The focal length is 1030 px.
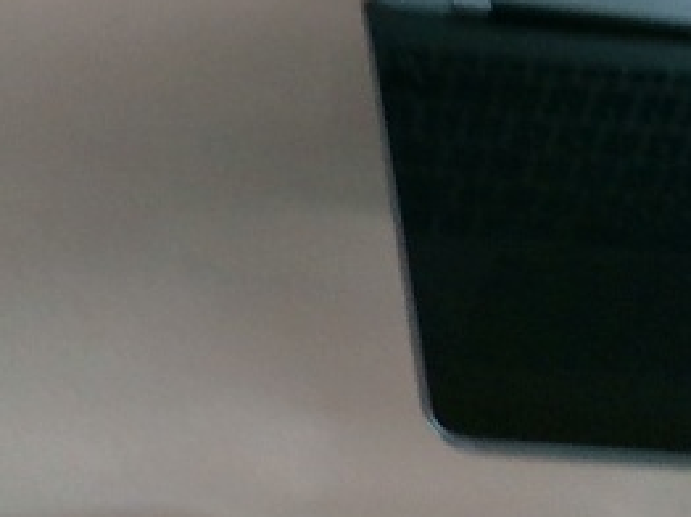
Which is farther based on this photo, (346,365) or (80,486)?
(80,486)

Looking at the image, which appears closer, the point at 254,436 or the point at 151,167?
the point at 151,167

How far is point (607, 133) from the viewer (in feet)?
1.077

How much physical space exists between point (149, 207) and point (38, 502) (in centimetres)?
18.6

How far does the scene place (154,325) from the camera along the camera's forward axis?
455 mm

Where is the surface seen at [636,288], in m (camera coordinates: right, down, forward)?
(0.074, 0.007, 0.269)

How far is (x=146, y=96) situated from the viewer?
1.280 ft

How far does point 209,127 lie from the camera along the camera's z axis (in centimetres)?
40.0

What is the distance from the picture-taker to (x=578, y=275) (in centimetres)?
27.0

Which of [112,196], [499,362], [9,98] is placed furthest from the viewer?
[112,196]

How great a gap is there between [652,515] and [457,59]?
307 mm

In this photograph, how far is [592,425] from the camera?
23.0cm

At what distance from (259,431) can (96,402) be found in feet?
0.258

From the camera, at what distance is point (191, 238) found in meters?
0.430

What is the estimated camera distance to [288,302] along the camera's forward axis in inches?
17.84

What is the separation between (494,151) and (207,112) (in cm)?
13.5

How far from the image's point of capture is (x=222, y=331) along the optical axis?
45.9 cm

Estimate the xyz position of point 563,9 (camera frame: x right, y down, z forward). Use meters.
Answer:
(0.081, -0.093, 0.382)

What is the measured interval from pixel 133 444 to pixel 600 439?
0.313 meters

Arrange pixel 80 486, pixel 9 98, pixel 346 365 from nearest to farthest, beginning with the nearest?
pixel 9 98
pixel 346 365
pixel 80 486

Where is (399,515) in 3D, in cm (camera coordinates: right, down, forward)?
(2.6, 12.9, 53.6)

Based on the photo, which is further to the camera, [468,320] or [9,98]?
[9,98]

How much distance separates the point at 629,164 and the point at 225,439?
0.846ft
